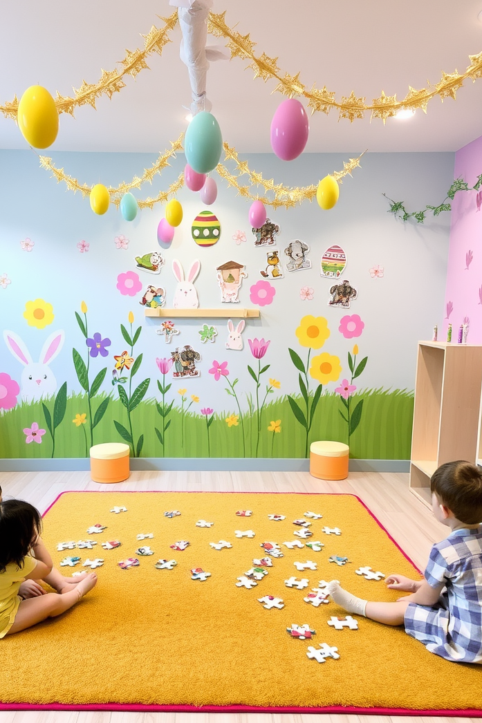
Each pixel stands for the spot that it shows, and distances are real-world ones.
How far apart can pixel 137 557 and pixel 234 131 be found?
2827mm

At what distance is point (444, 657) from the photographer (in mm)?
2185

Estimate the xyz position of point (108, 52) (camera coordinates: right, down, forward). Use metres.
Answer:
(-0.64, -1.47, 2.62)

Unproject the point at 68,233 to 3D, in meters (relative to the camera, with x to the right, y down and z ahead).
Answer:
(-1.38, -1.03, 4.35)

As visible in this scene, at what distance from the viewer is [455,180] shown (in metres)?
4.35

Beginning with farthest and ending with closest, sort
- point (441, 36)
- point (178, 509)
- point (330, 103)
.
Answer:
point (178, 509) > point (441, 36) > point (330, 103)

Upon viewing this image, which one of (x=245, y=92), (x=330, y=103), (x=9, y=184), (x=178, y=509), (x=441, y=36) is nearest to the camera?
(x=330, y=103)

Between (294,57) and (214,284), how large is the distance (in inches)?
79.7

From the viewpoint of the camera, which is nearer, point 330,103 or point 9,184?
point 330,103

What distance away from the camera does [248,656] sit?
7.00ft

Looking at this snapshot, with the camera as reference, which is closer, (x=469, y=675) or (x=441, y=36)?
(x=469, y=675)

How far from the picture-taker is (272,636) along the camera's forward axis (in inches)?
89.0

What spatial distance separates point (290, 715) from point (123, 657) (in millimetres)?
663

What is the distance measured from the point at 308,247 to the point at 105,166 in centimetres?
174

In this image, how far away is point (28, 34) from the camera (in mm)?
2400

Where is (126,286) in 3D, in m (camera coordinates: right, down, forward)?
(-0.94, -0.61, 4.43)

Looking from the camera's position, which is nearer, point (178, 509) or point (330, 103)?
point (330, 103)

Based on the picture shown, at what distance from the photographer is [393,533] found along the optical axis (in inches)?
133

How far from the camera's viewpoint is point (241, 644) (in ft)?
7.23

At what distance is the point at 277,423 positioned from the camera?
4623 millimetres

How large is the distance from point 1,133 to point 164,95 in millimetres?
1454

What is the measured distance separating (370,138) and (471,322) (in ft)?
4.96

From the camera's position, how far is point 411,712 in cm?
191
